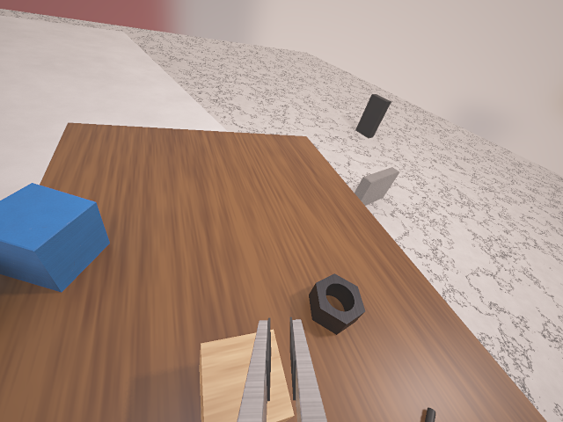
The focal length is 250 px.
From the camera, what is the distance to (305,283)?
22.8 cm

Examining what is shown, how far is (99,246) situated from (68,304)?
1.81 inches

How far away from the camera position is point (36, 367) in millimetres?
143

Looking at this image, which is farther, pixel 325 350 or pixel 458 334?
pixel 458 334

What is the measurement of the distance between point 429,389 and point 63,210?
29.2 centimetres

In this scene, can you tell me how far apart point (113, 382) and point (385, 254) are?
0.860ft

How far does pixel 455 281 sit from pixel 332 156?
114.5 cm

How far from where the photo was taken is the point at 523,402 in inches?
7.67

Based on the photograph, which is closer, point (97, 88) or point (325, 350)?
point (325, 350)

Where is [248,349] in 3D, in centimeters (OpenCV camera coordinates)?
(-1.8, 7.7, 13.7)

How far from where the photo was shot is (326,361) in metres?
0.18

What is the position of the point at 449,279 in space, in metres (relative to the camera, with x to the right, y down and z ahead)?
(0.836, 0.340, 1.233)

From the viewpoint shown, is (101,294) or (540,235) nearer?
(101,294)

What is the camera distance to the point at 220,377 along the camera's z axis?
4.91 inches

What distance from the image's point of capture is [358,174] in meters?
1.82

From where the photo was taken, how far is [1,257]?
15.6cm

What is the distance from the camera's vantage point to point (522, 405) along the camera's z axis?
0.19 meters
